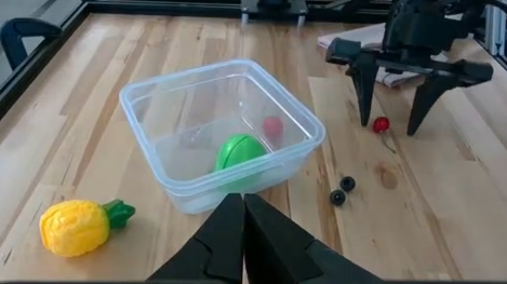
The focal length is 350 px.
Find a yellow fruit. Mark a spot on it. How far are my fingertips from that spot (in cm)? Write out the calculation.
Where the fingertips would meet: pixel (249, 212), depth ≈ 11.0 cm
Yellow fruit: pixel (78, 221), depth ≈ 29.0 cm
Ahead = object depth - fingertip depth = 29.0 - 11.0 = 18.0 cm
Right of the fingertips ≈ -12.5 cm
Down from the fingertips ≈ 4.0 cm
Distance = √(ahead² + right² + down²) = √(18.0² + (-12.5)² + 4.0²) = 22.3 cm
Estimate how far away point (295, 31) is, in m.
0.64
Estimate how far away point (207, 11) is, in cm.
68.7
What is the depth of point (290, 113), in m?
0.37
